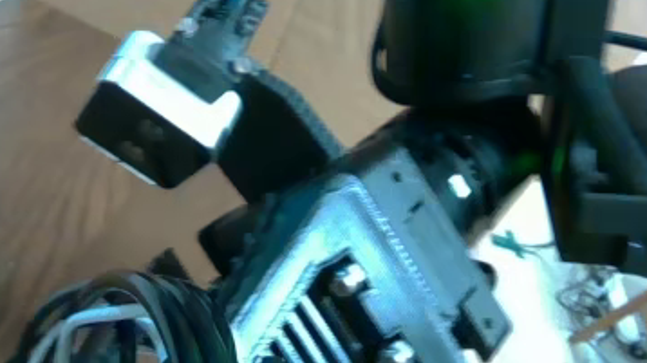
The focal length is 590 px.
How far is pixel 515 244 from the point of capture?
2.65 metres

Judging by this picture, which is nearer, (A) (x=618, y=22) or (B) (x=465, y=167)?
(B) (x=465, y=167)

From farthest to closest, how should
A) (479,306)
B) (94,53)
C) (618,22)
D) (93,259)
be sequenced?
(94,53)
(618,22)
(93,259)
(479,306)

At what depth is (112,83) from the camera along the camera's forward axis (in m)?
0.16

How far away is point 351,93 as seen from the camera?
2.807ft

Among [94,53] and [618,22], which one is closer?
[618,22]

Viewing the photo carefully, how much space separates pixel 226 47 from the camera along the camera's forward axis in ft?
0.58

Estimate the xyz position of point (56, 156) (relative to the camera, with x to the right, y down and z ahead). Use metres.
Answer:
(-0.300, -0.029, 0.623)

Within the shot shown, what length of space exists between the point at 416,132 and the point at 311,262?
9.1 centimetres

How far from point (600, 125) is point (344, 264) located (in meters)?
0.11

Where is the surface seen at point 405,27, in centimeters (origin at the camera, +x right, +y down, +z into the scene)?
(2.6, -5.1, 20.2)

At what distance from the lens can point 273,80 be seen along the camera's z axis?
0.19 metres

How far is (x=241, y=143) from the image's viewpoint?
0.669ft

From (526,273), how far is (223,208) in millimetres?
2098

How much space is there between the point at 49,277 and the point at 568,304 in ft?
7.70

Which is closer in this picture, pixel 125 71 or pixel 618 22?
pixel 125 71

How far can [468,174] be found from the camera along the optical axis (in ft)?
0.67

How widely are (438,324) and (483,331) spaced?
0.071 ft

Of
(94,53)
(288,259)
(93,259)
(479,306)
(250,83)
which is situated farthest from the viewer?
(94,53)

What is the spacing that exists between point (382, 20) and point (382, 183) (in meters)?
0.09

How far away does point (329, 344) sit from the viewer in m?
0.14

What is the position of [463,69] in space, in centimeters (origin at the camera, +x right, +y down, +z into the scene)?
(4.4, -3.6, 20.0)

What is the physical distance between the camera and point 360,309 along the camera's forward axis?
137mm
